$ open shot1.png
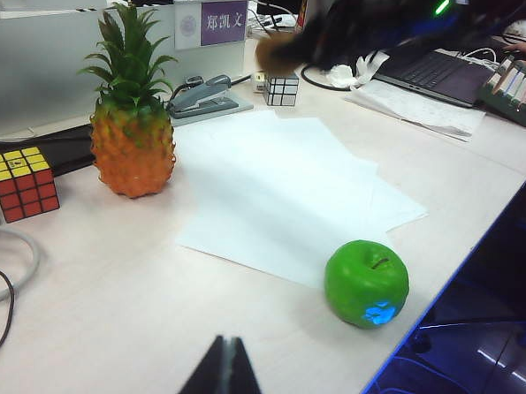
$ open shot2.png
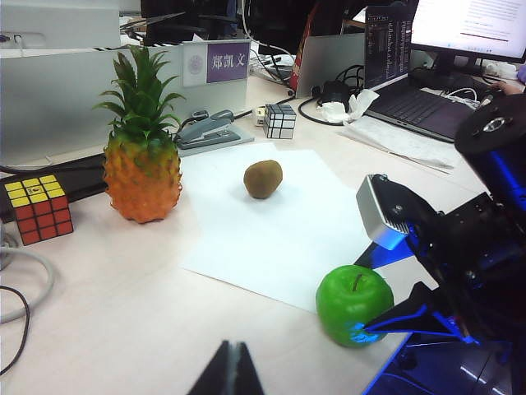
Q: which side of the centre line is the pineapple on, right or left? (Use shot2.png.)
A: Left
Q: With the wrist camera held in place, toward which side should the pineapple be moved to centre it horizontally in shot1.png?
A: Right
